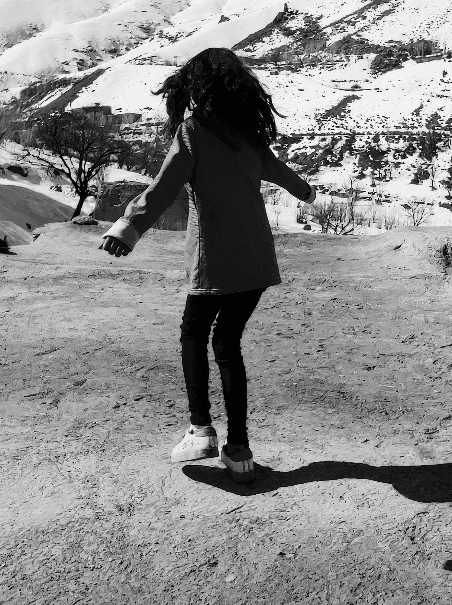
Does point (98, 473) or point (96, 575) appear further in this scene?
point (98, 473)

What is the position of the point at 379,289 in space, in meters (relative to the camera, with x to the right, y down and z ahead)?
(1.22, -0.12, 5.95)

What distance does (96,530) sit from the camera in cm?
234

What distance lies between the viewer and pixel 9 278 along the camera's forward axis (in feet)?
20.5

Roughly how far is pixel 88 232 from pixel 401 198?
2401cm

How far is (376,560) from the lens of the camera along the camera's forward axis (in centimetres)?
214

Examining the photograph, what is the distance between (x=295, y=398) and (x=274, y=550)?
1508 mm

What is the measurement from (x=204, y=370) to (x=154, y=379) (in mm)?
1158

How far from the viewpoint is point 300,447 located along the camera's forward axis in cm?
304

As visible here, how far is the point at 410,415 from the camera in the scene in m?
3.39

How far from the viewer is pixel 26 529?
2335 mm

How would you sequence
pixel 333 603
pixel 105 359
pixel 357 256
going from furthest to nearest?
1. pixel 357 256
2. pixel 105 359
3. pixel 333 603

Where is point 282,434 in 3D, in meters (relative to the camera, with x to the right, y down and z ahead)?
(0.24, 0.53, 3.22)

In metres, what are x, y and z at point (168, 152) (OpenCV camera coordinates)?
(-0.21, -0.54, 2.58)

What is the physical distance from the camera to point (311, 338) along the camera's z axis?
474 centimetres

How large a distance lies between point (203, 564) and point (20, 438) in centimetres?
122

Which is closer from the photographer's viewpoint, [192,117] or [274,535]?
[274,535]

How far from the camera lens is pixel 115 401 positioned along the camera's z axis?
11.7ft

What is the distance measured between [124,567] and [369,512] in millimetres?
764

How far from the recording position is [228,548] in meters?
2.22

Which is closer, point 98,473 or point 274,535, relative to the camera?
point 274,535

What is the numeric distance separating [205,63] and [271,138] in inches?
16.4

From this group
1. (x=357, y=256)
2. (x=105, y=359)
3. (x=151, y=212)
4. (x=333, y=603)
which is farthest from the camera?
(x=357, y=256)
